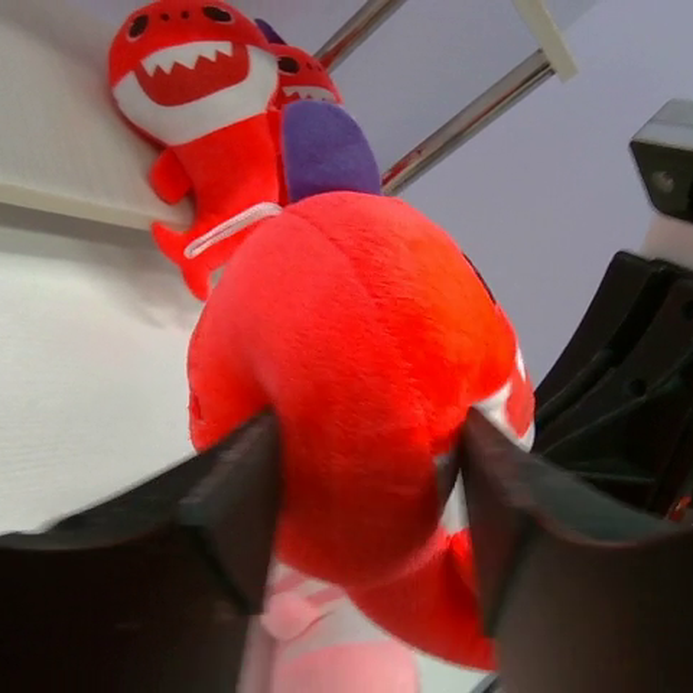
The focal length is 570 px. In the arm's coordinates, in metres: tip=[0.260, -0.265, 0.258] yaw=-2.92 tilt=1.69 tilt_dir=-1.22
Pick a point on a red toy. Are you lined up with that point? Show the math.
Red toy: at (351, 321)
Where the gripper would land if lowered vertically: (373, 416)
Offset right in the image ≈ -0.027 m
Offset up in the image ≈ -0.003 m
Image right, in the arm's axes = (cos(yaw), sin(yaw)) = (cos(-2.92), sin(-2.92)) = (-0.976, -0.220)
Image up, in the arm's axes = (-sin(yaw), cos(yaw)) = (0.220, -0.976)
Move = offset right * image right + offset up * image up = -0.027 * (-0.976, -0.220) + (-0.003) * (0.220, -0.976) = (0.026, 0.009) m
Goal = tip + move = (0.260, -0.265) + (0.026, 0.009) = (0.286, -0.256) m
Length of the move = sqrt(0.026^2 + 0.009^2) = 0.028 m
Lined up (within 0.02 m)? 0.028 >= 0.02, so no
